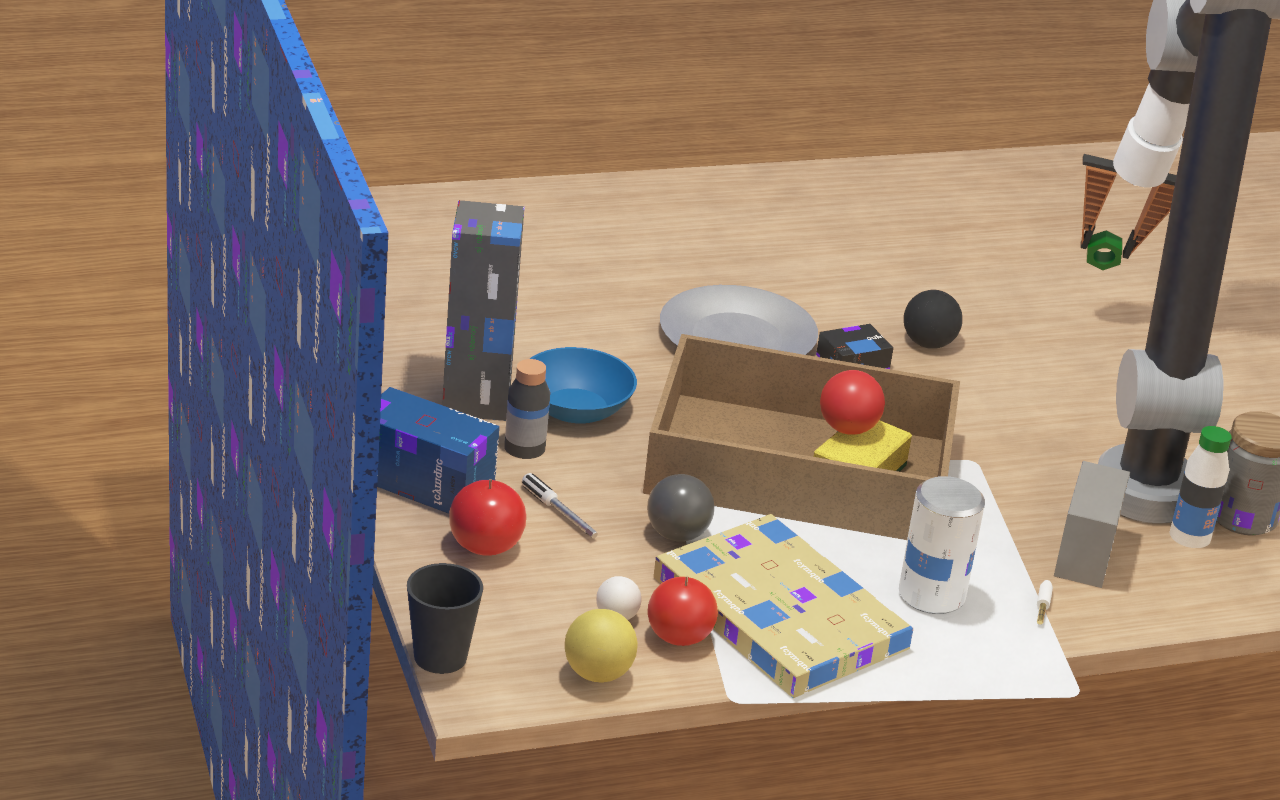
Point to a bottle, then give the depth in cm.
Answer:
(1202, 489), 253.7 cm

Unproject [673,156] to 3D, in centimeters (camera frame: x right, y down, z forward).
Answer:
(6.1, -44.5, 461.1)

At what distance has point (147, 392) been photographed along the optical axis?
3.789 meters

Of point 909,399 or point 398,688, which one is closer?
point 909,399

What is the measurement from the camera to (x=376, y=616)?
3382 mm

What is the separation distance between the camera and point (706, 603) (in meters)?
2.333

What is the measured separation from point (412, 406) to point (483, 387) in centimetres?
13.0

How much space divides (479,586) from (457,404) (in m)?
0.407

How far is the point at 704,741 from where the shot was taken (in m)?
3.227

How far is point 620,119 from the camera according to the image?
4.719m

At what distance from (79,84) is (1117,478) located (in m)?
2.673

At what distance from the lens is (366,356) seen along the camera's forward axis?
196.8 centimetres

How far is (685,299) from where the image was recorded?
9.434 ft

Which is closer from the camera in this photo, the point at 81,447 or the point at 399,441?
the point at 399,441

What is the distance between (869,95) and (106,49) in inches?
57.66

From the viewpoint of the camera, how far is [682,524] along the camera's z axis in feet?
8.077

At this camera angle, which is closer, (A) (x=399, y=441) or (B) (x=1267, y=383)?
(A) (x=399, y=441)

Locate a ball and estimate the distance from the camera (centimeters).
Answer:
[601, 645], 226.2 centimeters

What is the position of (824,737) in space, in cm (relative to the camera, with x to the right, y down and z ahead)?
(23.8, 43.6, 325.5)
